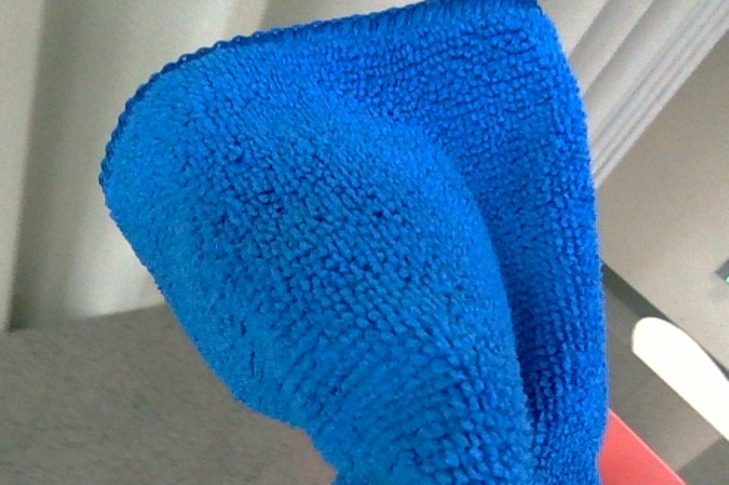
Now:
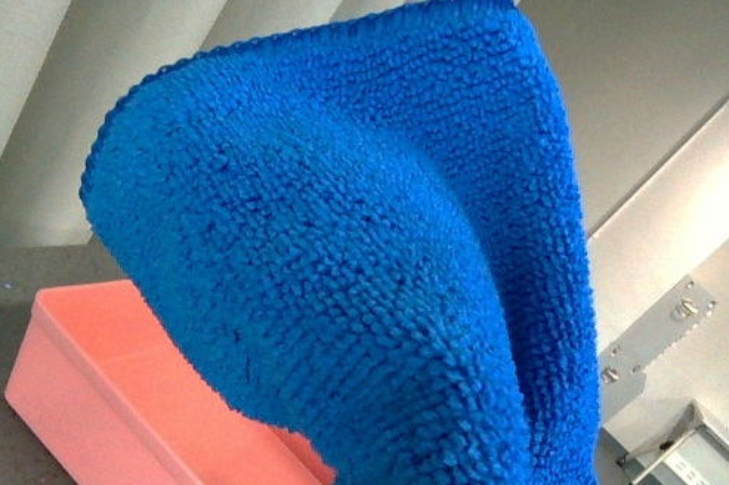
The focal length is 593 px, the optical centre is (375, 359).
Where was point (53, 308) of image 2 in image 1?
hidden
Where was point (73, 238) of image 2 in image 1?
hidden
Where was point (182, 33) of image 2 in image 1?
hidden
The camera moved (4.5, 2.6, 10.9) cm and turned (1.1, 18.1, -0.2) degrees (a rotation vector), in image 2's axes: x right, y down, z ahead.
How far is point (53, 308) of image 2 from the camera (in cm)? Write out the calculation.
In image 1: hidden, so can't triangulate
Depth ≈ 40.6 cm
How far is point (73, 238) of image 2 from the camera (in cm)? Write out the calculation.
In image 1: hidden, so can't triangulate
Depth ≈ 63.3 cm
